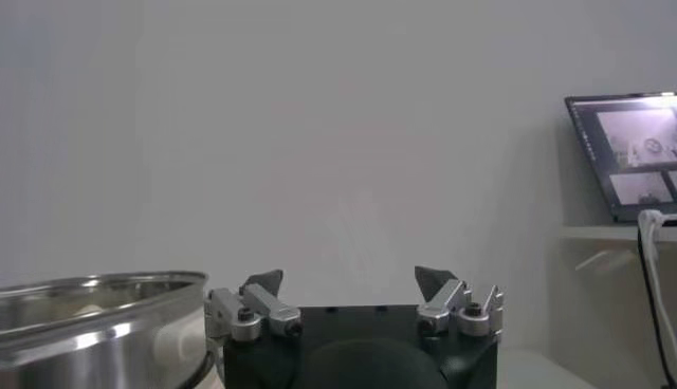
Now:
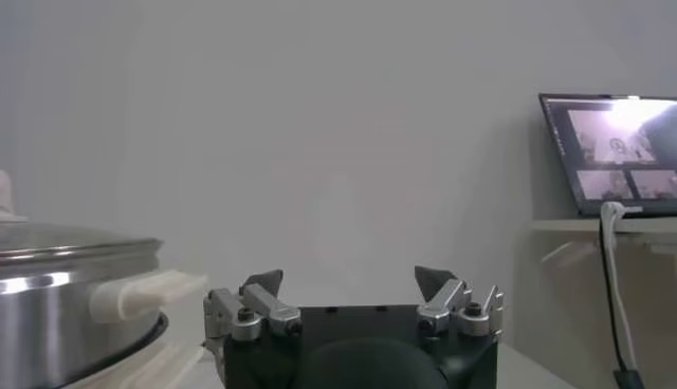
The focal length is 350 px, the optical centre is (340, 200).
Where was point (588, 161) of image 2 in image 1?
[621, 164]
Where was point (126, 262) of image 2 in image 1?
[178, 305]
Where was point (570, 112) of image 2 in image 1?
[599, 114]
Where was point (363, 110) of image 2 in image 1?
[385, 125]
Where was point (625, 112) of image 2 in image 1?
[659, 110]
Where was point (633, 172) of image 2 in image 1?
[671, 173]
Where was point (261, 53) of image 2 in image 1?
[284, 75]
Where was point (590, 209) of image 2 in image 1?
[627, 216]
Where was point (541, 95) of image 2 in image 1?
[567, 99]
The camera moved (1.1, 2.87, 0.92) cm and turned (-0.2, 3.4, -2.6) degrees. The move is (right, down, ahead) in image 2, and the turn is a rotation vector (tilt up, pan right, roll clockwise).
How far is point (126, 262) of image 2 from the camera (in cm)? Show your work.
Same point in image 1: (178, 305)
Lens distortion: small
Corrected for the turn = (178, 305) rotated by (0.2, -3.4, 2.6) degrees = (147, 299)
Parallax in y = 299 − 262 = 37 px
Pixels from centre = 299 − 200 = 99 px
Depth = (focal length × move down − pixels from centre × move ahead) ÷ parallax = (350 × 2.87 − 99 × 0.92) ÷ 37 = (1004.5 − 91.08) ÷ 37 = 913.42 ÷ 37 = 24.7 cm
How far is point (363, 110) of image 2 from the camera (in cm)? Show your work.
Same point in image 1: (385, 125)
Lens distortion: small
Corrected for the turn = (385, 125) rotated by (0.2, -3.4, 2.6) degrees = (367, 126)
Parallax in y = 126 − 110 = 16 px
Pixels from centre = 126 − 200 = -74 px
Depth = (focal length × move down − pixels from centre × move ahead) ÷ parallax = (350 × 2.87 − (-74) × 0.92) ÷ 16 = (1004.5 − (-68.08)) ÷ 16 = 1072.58 ÷ 16 = 67.0 cm
